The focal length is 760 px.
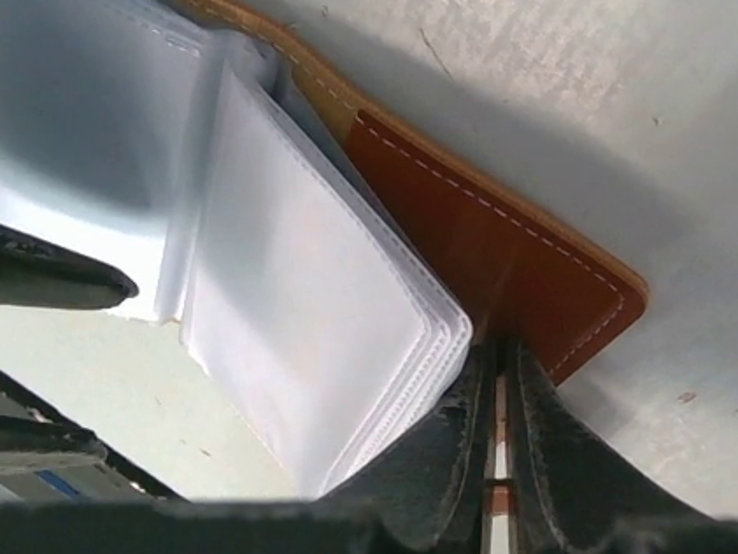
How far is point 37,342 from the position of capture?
0.282m

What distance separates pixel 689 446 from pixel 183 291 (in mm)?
112

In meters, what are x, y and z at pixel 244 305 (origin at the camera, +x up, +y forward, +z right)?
(-0.006, 0.155, -0.023)

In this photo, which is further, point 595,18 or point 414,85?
point 414,85

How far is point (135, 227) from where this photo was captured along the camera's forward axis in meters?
0.164

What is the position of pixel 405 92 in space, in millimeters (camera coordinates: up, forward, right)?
(30, 123, 6)

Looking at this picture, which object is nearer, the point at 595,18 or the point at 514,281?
the point at 595,18

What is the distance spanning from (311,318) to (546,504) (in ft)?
0.234

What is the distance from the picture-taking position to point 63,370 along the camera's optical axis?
28.9cm

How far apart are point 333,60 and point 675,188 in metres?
0.059

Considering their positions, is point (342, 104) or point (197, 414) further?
point (197, 414)

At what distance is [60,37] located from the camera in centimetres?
13.9

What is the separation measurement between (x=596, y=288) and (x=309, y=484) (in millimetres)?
79

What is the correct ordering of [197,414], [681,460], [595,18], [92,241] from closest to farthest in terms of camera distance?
[595,18] < [681,460] < [92,241] < [197,414]

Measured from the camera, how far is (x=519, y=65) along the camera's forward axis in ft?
0.355

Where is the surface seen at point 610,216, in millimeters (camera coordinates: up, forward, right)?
(10, 116, 38)

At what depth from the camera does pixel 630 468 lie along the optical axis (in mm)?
82

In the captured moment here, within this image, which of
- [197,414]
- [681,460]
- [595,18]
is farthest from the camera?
[197,414]

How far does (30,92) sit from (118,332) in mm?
103

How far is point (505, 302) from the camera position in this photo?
132mm

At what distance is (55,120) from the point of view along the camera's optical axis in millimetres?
156

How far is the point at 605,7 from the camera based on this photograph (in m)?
0.095

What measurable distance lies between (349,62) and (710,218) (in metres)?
0.063
